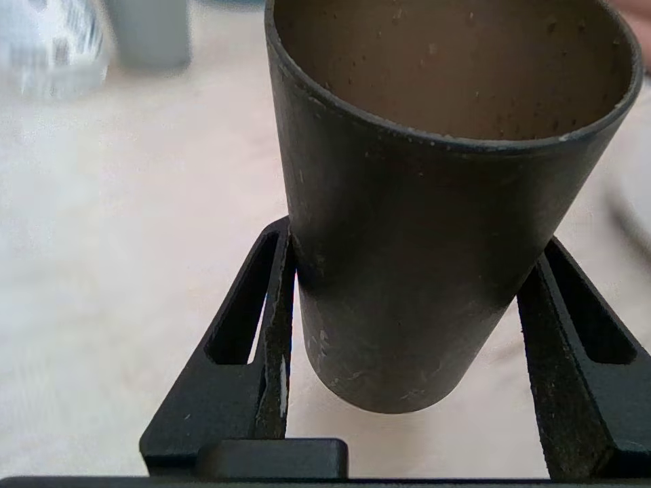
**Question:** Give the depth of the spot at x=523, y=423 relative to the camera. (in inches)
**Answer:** ~7.1 inches

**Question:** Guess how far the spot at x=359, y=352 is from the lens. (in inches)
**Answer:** ~5.2 inches

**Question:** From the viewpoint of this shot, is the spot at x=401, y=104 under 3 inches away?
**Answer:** No

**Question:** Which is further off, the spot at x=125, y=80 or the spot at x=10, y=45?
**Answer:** The spot at x=125, y=80

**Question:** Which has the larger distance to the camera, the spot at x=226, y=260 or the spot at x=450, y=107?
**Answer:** The spot at x=226, y=260

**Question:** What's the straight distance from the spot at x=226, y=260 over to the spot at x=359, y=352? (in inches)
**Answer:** ~5.2 inches

